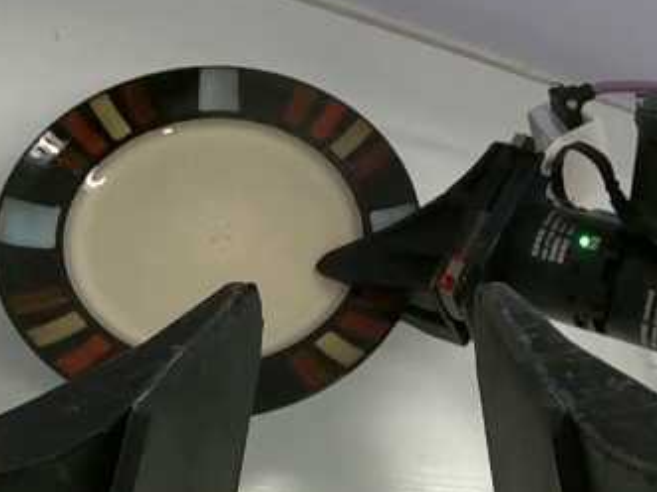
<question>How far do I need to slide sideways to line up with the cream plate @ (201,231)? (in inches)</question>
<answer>Left: 4 in.</answer>
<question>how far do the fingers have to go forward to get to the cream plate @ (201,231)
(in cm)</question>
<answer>~18 cm.</answer>
